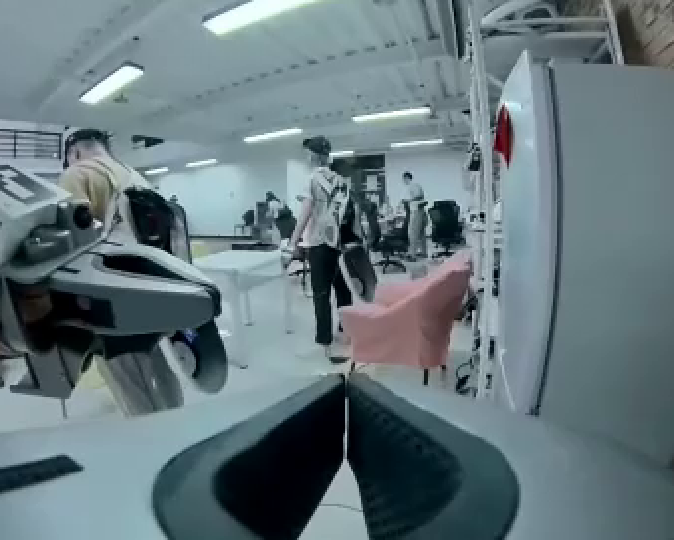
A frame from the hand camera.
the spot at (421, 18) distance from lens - 2.1 meters
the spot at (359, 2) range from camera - 1.9 meters
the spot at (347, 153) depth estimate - 4.2 meters
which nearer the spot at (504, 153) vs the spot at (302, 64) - the spot at (504, 153)
